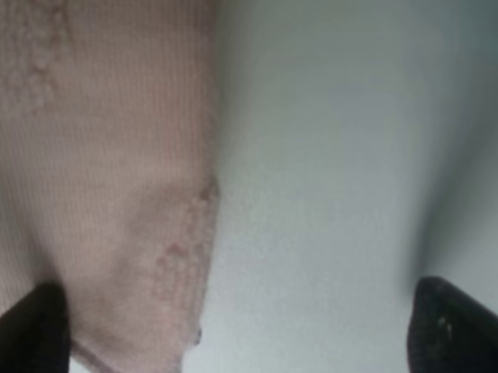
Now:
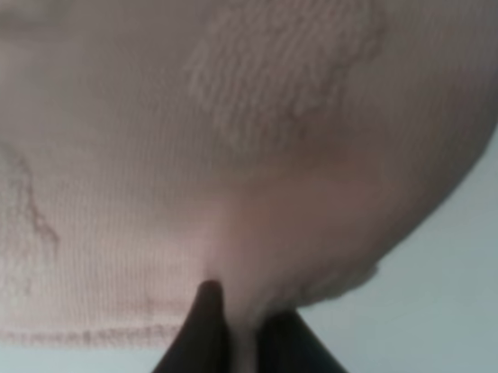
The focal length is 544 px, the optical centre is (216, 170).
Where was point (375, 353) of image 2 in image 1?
[247, 320]
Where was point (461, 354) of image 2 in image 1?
[350, 303]
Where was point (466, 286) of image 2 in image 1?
[334, 229]
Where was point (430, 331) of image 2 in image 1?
[305, 285]
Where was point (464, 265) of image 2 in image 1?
[324, 206]
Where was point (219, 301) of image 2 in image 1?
on the gripper
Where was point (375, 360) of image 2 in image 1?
[249, 327]
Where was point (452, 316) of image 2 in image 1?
[327, 265]
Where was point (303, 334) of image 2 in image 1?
on the gripper
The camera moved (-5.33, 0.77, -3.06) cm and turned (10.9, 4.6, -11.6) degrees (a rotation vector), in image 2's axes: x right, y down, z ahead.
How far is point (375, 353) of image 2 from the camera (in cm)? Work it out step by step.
Same point in image 1: (247, 320)
Lens distortion: small
With the camera's turn undone = (247, 320) rotated by (-10.9, -4.6, 11.6) degrees = (160, 438)
Disparity in x = 160 − 375 = -215 px
Pixels from centre = 160 − 216 = -56 px
Depth = (focal length × move right − pixels from centre × move ahead) / disparity = (544 × (-5.33) − (-56) × (-3.06)) / (-215) = (-2899.52 − 171.36) / (-215) = -3070.88 / (-215) = 14.3 cm
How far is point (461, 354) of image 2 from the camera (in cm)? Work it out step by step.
Same point in image 1: (350, 303)
Lens distortion: small
With the camera's turn undone = (350, 303) rotated by (-10.9, -4.6, 11.6) degrees = (271, 438)
Disparity in x = 271 − 461 = -190 px
Pixels from centre = 271 − 216 = 55 px
Depth = (focal length × move right − pixels from centre × move ahead) / disparity = (544 × (-5.33) − 55 × (-3.06)) / (-190) = (-2899.52 − (-168.3)) / (-190) = -2731.22 / (-190) = 14.4 cm
